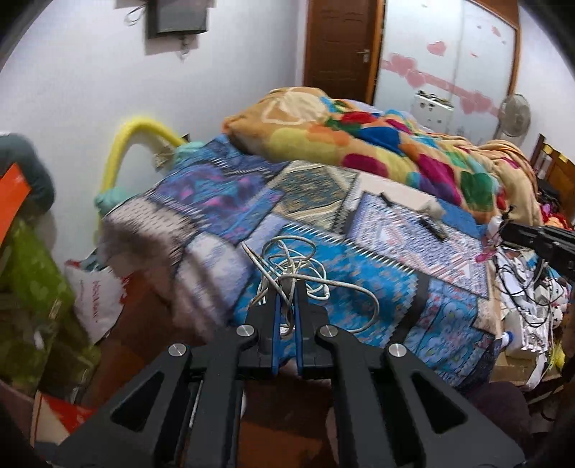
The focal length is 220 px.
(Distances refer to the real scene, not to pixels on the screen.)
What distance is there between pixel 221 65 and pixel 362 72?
1790mm

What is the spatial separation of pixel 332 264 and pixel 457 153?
64.0cm

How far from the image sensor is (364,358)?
0.200ft

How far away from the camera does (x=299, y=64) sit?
2.262m

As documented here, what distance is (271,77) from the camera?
1.894 metres

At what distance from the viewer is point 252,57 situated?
1464 millimetres

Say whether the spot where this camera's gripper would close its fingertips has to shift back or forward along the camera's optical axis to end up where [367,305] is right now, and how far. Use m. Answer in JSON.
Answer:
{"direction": "forward", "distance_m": 0.185}

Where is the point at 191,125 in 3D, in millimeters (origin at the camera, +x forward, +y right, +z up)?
(1215, -628, 698)

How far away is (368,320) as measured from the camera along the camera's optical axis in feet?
1.053

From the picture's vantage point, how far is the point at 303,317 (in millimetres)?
88

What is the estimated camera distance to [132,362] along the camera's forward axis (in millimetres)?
547

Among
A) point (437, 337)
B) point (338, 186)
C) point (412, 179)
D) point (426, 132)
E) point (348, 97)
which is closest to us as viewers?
point (437, 337)

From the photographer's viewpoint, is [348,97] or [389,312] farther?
[348,97]

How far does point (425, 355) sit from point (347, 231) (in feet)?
0.888

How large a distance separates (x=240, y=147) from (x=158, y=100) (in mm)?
712

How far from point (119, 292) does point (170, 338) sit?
0.302 metres

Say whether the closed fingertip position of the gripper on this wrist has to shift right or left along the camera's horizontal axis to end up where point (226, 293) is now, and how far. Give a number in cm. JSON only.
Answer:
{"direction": "left", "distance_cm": 9.3}

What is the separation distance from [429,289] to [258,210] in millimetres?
347

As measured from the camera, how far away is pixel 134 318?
2.202 ft

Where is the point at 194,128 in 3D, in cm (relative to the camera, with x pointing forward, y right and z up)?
(126.0, -62.0, 69.4)

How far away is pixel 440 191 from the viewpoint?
51.6cm

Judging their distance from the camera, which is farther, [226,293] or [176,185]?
[176,185]

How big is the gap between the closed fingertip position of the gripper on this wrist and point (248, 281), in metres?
0.218

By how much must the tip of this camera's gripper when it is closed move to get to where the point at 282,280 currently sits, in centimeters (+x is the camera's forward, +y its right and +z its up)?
(-0.7, -0.3, 0.8)

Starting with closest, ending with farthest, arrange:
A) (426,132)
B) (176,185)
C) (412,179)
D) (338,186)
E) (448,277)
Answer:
(448,277) < (176,185) < (338,186) < (412,179) < (426,132)

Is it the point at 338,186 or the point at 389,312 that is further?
the point at 338,186

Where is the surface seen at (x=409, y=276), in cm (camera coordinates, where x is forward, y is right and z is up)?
(32.2, 20.2, -7.3)
